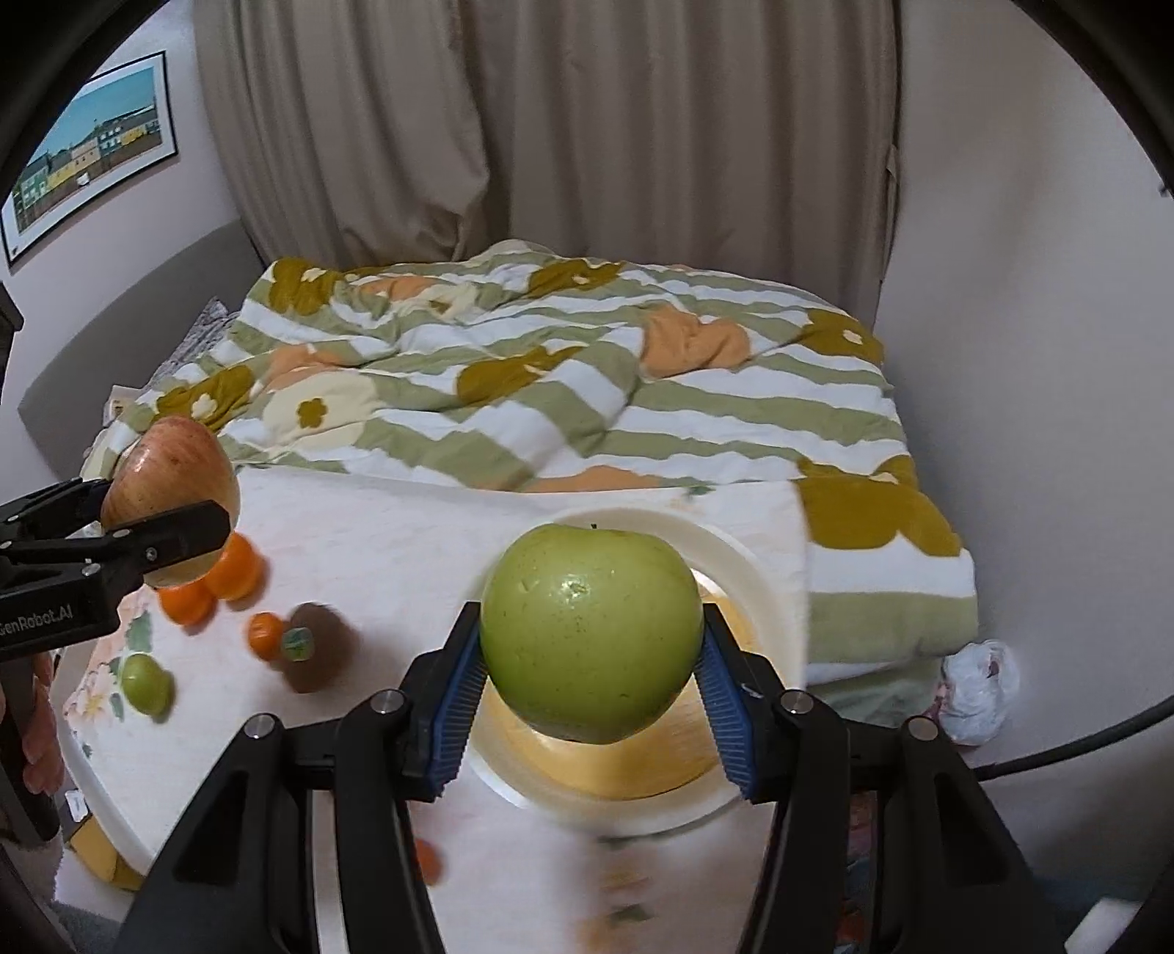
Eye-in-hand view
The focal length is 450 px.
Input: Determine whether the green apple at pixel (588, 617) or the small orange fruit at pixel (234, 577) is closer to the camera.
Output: The green apple.
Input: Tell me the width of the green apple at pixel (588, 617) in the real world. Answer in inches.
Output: Roughly 2.0 in.
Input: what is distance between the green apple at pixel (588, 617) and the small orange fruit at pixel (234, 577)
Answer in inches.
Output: Roughly 13.2 in.
